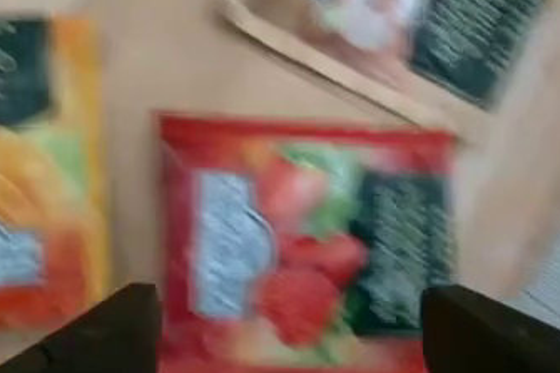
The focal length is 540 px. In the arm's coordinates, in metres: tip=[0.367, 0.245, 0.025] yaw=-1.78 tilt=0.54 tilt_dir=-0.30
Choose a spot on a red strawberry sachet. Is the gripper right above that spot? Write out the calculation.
Red strawberry sachet: at (308, 224)
Spot straight below the gripper: (277, 296)
Error right in the picture: about 0.007 m
Error up in the picture: about 0.018 m
Picture right, in the arm's axes = (cos(yaw), sin(yaw)) = (cos(-1.78), sin(-1.78)) = (-0.208, -0.978)
Picture up, in the arm's axes = (-sin(yaw), cos(yaw)) = (0.978, -0.208)
Move = error right * picture right + error up * picture up = 0.007 * (-0.208, -0.978) + 0.018 * (0.978, -0.208) = (0.016, -0.011) m
Goal = tip + move = (0.367, 0.245) + (0.016, -0.011) = (0.383, 0.234) m
Length of the move = sqrt(0.016^2 + (-0.011)^2) = 0.019 m
Lined up (within 0.02 m)? 0.019 < 0.02, so yes
